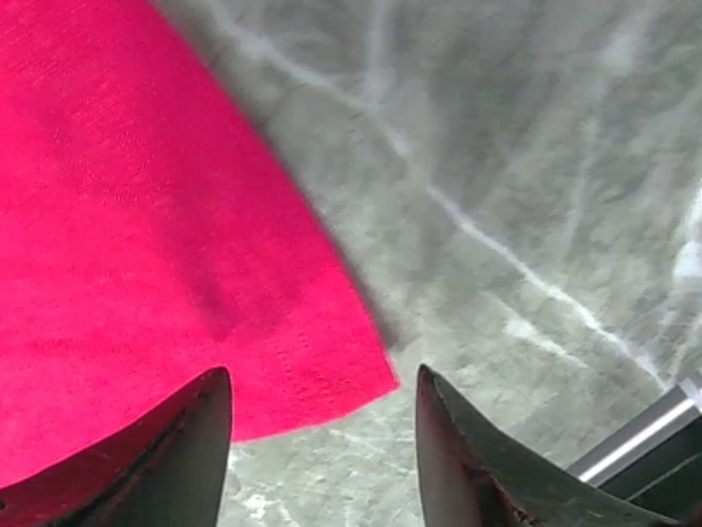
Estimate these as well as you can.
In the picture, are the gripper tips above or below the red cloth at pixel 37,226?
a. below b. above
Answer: a
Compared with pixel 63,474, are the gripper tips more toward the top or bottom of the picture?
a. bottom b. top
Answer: b
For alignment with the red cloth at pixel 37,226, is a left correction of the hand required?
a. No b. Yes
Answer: b
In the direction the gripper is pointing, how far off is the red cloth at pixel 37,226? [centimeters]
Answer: 1.2 cm
